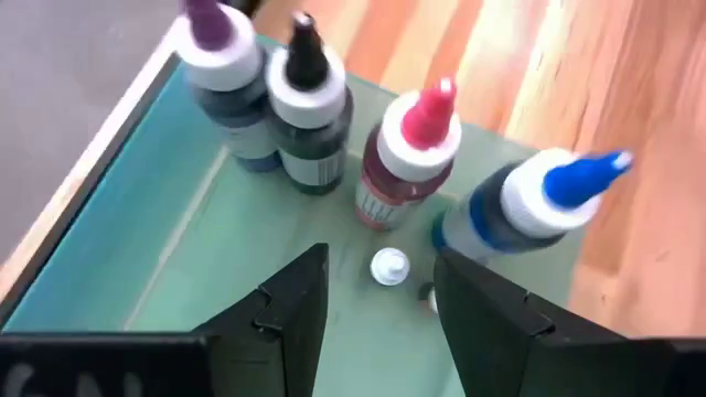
Question: Not the length, the width: how wide is the small white-capped bottle? Roughly is fine.
Answer: 2 centimeters.

Question: How far does the small white-capped bottle lie from the point of view of this shot? Roughly is fine.
Answer: 16 centimeters.

